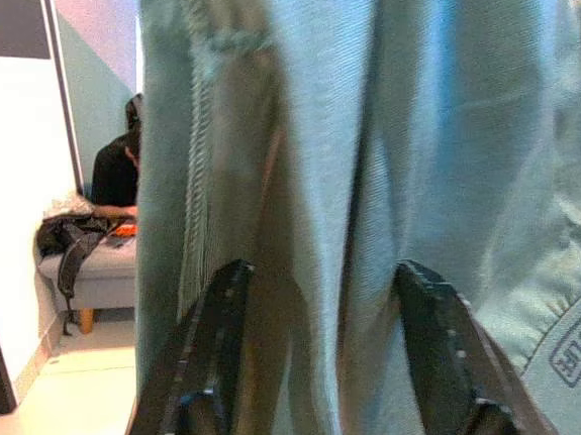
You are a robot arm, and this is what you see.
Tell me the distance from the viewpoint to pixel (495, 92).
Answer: 9.6 cm
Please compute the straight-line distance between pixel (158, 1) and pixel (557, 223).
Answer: 12.9 cm
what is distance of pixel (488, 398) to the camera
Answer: 6.7 cm
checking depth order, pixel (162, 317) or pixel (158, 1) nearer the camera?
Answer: pixel (158, 1)
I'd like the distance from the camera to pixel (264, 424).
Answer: 10.2 cm
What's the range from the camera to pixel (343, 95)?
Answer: 8.0 cm
